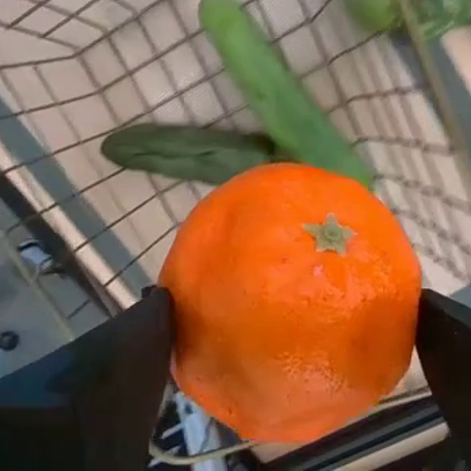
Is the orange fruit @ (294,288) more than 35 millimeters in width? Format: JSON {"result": true}
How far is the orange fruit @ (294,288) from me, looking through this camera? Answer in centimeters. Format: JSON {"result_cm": 9.1}
